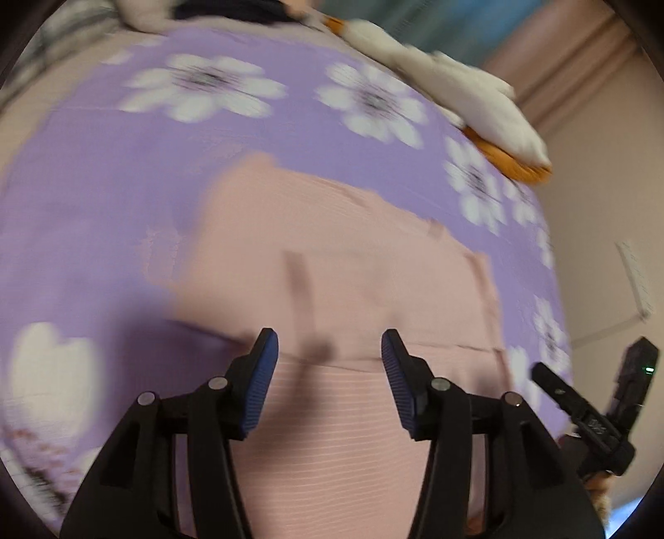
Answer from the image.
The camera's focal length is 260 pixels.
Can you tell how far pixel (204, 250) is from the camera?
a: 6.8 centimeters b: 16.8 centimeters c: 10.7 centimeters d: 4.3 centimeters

b

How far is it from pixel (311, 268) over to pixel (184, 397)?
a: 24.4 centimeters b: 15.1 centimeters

b

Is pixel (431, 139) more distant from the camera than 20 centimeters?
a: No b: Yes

b

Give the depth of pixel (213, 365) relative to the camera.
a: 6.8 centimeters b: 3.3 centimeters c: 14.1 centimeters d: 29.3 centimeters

c

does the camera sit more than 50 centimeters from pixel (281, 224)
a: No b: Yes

a

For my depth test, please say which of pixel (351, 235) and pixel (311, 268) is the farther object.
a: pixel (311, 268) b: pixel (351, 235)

b

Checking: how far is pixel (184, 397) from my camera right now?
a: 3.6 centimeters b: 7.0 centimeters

b

